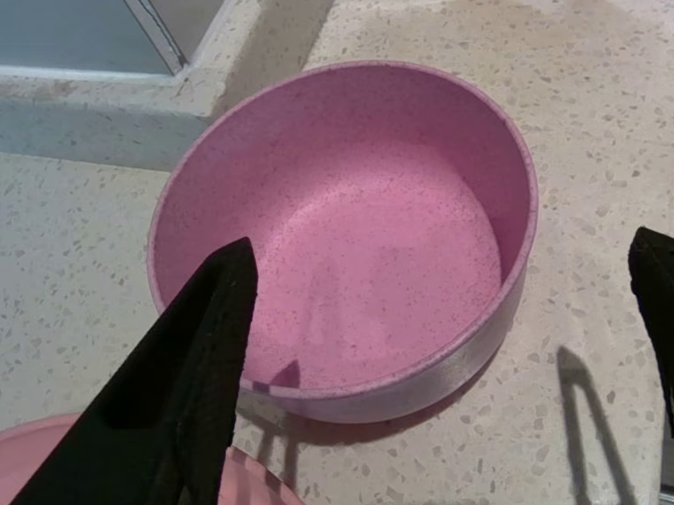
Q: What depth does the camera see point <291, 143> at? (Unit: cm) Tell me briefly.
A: The depth is 22.5 cm.
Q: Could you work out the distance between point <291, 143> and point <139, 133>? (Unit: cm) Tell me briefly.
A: It comes to 8.0 cm.
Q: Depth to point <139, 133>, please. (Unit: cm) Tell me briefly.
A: About 26.5 cm.
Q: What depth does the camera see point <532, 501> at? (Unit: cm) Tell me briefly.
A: 17.0 cm from the camera.
